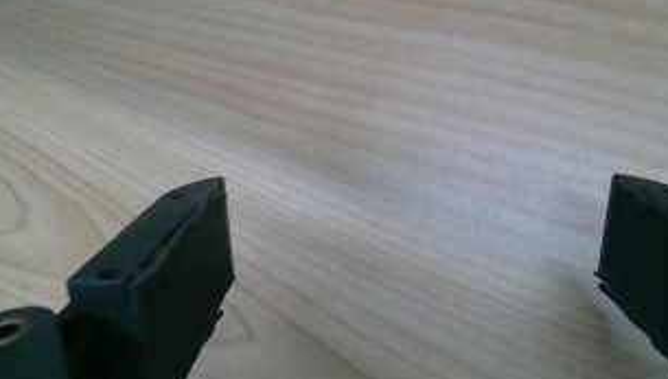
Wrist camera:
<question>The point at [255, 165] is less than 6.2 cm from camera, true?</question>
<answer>Nope</answer>
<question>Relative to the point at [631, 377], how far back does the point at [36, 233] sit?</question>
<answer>Along the optical axis, the point at [36, 233] is offset behind the point at [631, 377] by 4.2 cm.</answer>
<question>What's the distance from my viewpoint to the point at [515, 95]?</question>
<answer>The estimated depth of the point at [515, 95] from the camera is 13.2 cm.</answer>
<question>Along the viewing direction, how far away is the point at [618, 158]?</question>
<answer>From the lens, the point at [618, 158] is about 11.8 cm away.</answer>
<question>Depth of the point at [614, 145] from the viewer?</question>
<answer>The point at [614, 145] appears at a camera distance of 12.0 cm.</answer>
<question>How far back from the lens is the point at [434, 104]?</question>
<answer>From the lens, the point at [434, 104] is about 13.6 cm away.</answer>
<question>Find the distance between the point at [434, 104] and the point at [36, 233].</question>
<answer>A straight line from the point at [434, 104] to the point at [36, 233] would be 11.7 cm long.</answer>
